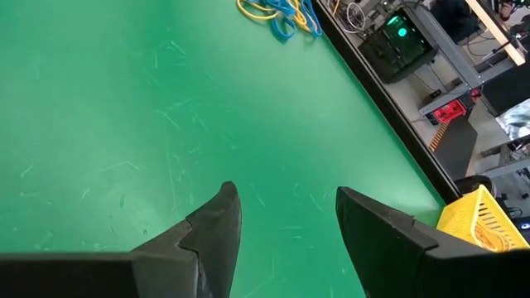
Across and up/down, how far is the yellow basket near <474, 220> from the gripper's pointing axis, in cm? 20.9 right, then 11.7 down
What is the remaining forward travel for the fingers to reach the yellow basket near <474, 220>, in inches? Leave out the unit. 5.7
